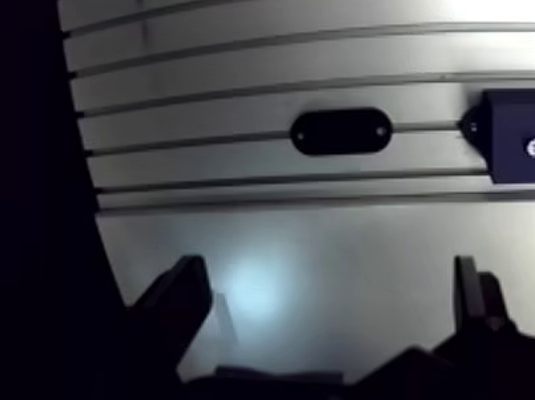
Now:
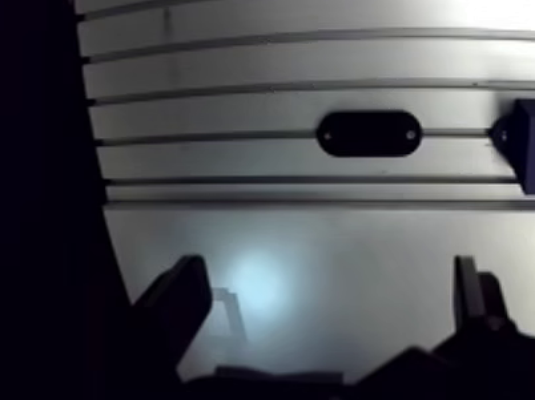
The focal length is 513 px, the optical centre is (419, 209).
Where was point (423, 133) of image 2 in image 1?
[394, 129]
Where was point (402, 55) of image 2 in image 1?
[370, 53]
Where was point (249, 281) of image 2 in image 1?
[238, 282]
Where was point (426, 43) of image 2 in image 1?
[393, 39]
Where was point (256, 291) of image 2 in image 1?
[246, 293]
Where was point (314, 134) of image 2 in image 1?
[289, 135]
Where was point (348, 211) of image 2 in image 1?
[326, 209]
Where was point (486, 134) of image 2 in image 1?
[456, 127]
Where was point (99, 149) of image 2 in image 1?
[89, 159]
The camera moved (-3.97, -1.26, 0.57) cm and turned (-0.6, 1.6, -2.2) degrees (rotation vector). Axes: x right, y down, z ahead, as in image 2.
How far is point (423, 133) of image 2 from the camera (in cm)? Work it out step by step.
Match in image 1: (394, 129)
Lens distortion: small
Corrected for the turn = (394, 129) rotated by (0.6, -1.6, 2.2) degrees = (383, 122)
Shift in x = 383 - 423 = -40 px
Pixels from centre = 383 - 419 = -36 px
Depth = (focal length * move right - pixels from centre * move ahead) / shift = (513 * (-3.97) - (-36) * 0.57) / (-40) = (-2036.61 - (-20.52)) / (-40) = -2016.09 / (-40) = 50.4 cm
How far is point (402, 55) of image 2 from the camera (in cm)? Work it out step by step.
Match in image 1: (370, 53)
Lens distortion: too large to triangulate
Estimated depth ~ 47.4 cm
